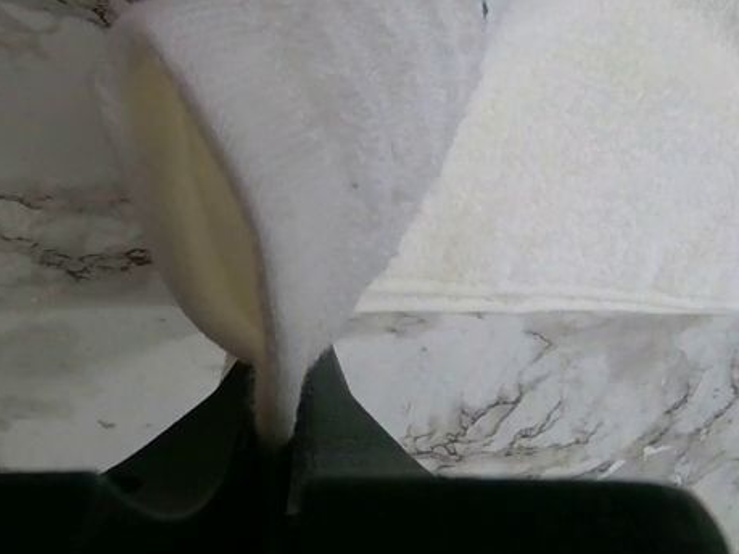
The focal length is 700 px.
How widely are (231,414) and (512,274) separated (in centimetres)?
18.9

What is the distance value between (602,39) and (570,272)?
88 mm

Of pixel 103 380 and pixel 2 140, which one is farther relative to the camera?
pixel 103 380

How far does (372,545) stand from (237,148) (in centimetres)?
8.5

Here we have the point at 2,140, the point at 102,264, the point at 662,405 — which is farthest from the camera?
the point at 662,405

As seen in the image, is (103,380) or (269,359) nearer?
(269,359)

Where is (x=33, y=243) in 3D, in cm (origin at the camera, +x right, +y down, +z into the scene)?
(-10.2, -1.0, 20.5)

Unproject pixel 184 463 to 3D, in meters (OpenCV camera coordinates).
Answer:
(-0.021, 0.021, 0.079)

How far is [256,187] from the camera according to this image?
0.111 metres

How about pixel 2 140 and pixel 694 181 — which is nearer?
pixel 2 140

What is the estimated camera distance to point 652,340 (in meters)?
0.331

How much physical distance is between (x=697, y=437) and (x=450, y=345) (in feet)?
0.583

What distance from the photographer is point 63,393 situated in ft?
0.753

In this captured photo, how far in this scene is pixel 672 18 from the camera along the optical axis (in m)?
0.250

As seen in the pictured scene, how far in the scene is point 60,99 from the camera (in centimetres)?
19.0

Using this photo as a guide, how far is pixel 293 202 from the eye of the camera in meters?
0.119

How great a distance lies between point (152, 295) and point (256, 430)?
0.479 feet

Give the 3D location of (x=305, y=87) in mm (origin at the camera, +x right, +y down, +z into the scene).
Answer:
(-11, -33, 120)

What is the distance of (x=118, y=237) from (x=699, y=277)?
0.240 m

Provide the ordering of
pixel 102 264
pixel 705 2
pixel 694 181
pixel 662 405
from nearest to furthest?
pixel 102 264
pixel 705 2
pixel 694 181
pixel 662 405

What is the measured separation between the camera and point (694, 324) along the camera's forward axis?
0.337m

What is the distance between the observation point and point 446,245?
0.253 metres

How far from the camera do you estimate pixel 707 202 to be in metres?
0.292
